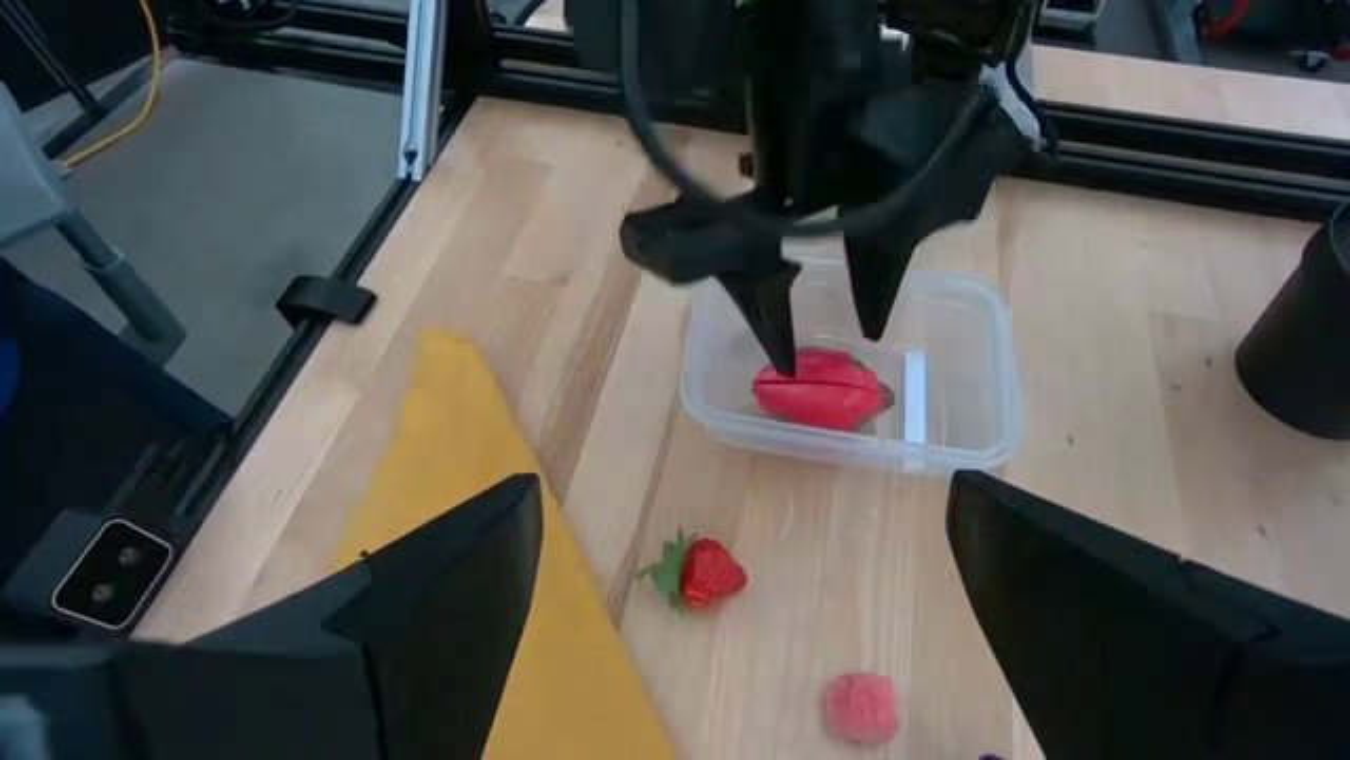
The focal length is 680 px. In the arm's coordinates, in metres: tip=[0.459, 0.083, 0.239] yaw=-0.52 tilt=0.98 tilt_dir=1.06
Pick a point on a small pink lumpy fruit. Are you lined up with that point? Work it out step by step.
Small pink lumpy fruit: at (859, 693)
Where the gripper would land if lowered straight down: (708, 740)
Error right in the picture ≈ 0.068 m
Error up in the picture ≈ 0.017 m
Picture right, in the arm's axes = (cos(yaw), sin(yaw)) = (cos(-0.52), sin(-0.52)) = (0.868, -0.497)
Picture up, in the arm's axes = (-sin(yaw), cos(yaw)) = (0.497, 0.868)
Move = error right · picture right + error up · picture up = 0.068 · (0.868, -0.497) + 0.017 · (0.497, 0.868) = (0.067, -0.019) m
Target = tip + move = (0.459, 0.083) + (0.067, -0.019) = (0.526, 0.064) m
Length of the move = √(0.067² + (-0.019)²) = 0.070 m
Lined up (within 0.02 m)? 0.070 ≥ 0.02, so no
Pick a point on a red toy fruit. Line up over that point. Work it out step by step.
Red toy fruit: at (836, 393)
Where the gripper would land if lowered straight down: (708, 740)
Error right in the picture ≈ 0.069 m
Error up in the picture ≈ 0.153 m
Picture right, in the arm's axes = (cos(yaw), sin(yaw)) = (cos(-0.52), sin(-0.52)) = (0.868, -0.497)
Picture up, in the arm's axes = (-sin(yaw), cos(yaw)) = (0.497, 0.868)
Move = error right · picture right + error up · picture up = 0.069 · (0.868, -0.497) + 0.153 · (0.497, 0.868) = (0.136, 0.099) m
Target = tip + move = (0.459, 0.083) + (0.136, 0.099) = (0.595, 0.182) m
Length of the move = √(0.136² + 0.099²) = 0.168 m
Already lined up (within 0.02 m)? 0.168 ≥ 0.02, so no
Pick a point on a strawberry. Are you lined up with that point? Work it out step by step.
Strawberry: at (697, 573)
Where the gripper would land if lowered straight down: (708, 740)
Error right in the picture ≈ -0.005 m
Error up in the picture ≈ 0.066 m
Picture right, in the arm's axes = (cos(yaw), sin(yaw)) = (cos(-0.52), sin(-0.52)) = (0.868, -0.497)
Picture up, in the arm's axes = (-sin(yaw), cos(yaw)) = (0.497, 0.868)
Move = error right · picture right + error up · picture up = -0.005 · (0.868, -0.497) + 0.066 · (0.497, 0.868) = (0.028, 0.060) m
Target = tip + move = (0.459, 0.083) + (0.028, 0.060) = (0.487, 0.143) m
Length of the move = √(0.028² + 0.060²) = 0.066 m
Lined up (within 0.02 m)? 0.066 ≥ 0.02, so no
